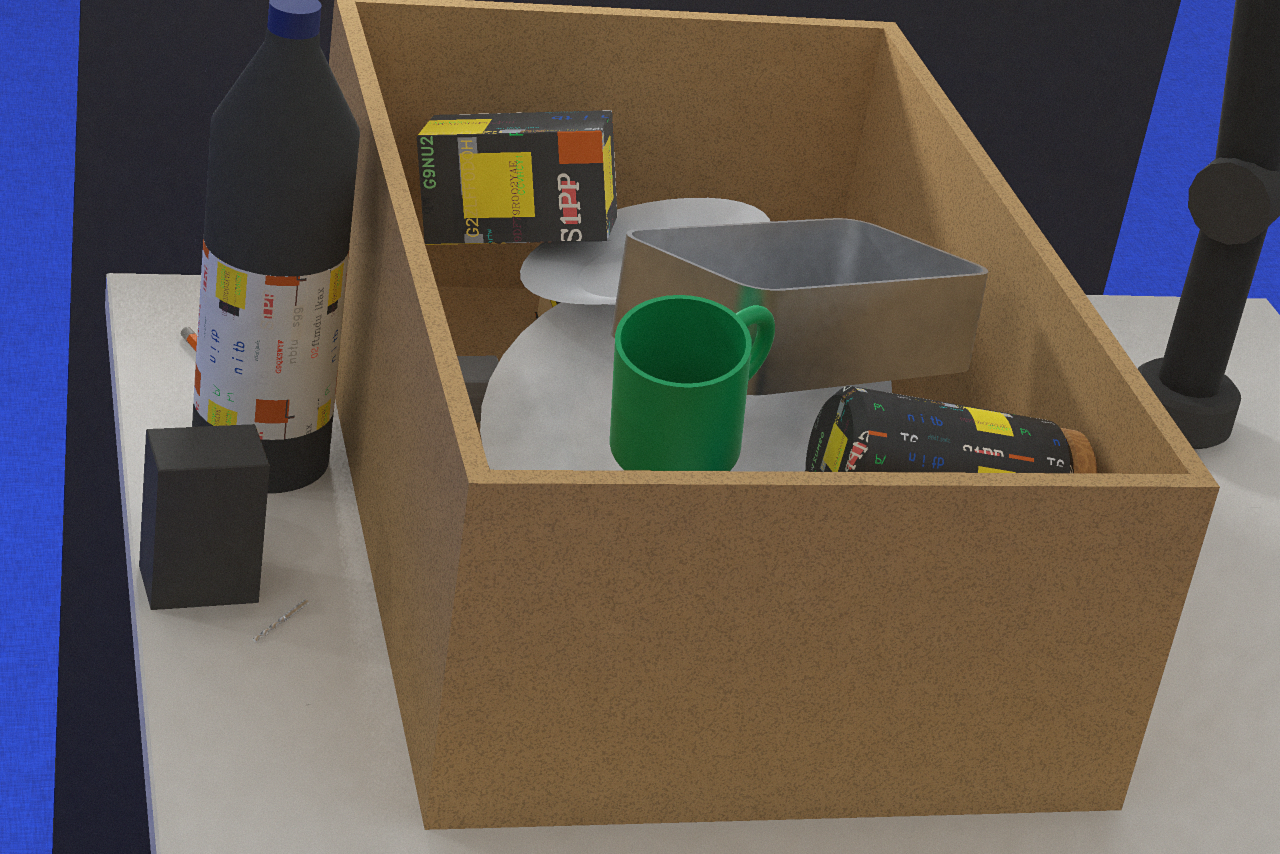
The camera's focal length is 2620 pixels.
Determine the distance from the bin at 824,316 to the surface at 613,277. Report lengths in m.
0.26 m
What is the depth value of the bottle at 277,249 in m?
1.55 m
Next: the surface at 600,565 or the surface at 613,277, which is closer to the camera?
the surface at 600,565
Where along the depth axis is the bin at 824,316, counting from the camera in m?
1.51 m
